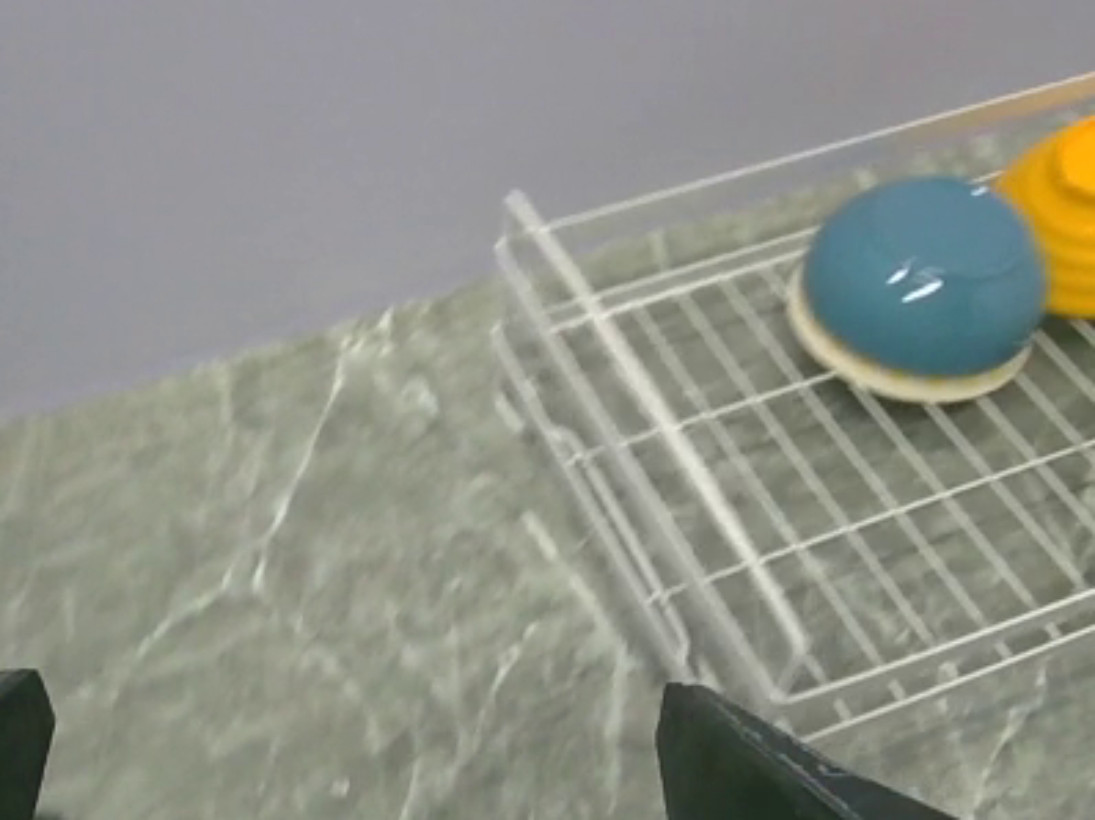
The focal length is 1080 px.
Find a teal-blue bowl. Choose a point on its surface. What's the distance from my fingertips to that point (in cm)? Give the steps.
Where the fingertips would meet: at (349, 702), depth: about 14.9 cm
Teal-blue bowl: at (925, 271), depth: about 49.9 cm
Ahead = object depth - fingertip depth = 49.9 - 14.9 = 35.0 cm
Right of the fingertips: about 25.5 cm
Down from the fingertips: about -15.9 cm
Distance = sqrt(ahead^2 + right^2 + down^2) = sqrt(35.0^2 + 25.5^2 + (-15.9)^2) = 46.1 cm
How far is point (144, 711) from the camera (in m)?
0.504
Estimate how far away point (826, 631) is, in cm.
51.3
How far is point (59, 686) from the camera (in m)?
0.513
